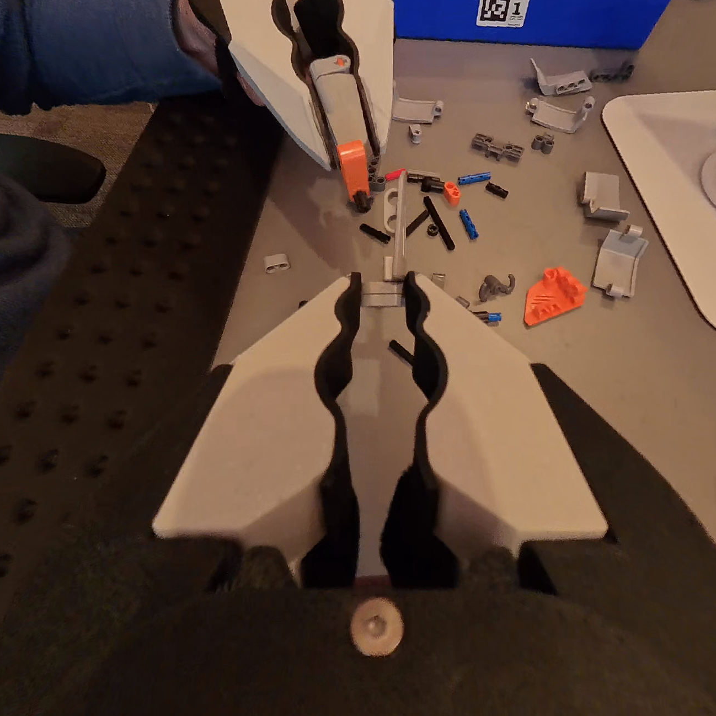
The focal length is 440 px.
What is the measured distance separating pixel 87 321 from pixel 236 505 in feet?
0.736

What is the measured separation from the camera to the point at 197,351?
0.808 ft

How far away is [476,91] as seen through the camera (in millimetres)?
347

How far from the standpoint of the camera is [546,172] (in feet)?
1.008

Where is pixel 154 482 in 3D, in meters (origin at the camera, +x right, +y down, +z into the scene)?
(-0.031, 0.019, 0.073)

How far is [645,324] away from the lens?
254 millimetres

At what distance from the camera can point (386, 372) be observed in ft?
0.824

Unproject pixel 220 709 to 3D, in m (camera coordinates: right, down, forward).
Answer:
(-0.013, 0.034, 0.047)

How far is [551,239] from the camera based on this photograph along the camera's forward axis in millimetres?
282

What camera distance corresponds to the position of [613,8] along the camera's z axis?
1.084ft

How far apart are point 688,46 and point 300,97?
42.0 centimetres

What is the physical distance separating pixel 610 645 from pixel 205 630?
4.4 centimetres

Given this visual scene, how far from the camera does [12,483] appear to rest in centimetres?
21.5

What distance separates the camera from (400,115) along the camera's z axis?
0.334 metres

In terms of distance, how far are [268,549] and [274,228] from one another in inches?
10.38

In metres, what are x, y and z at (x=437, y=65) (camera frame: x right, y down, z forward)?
(0.070, -0.258, 0.363)
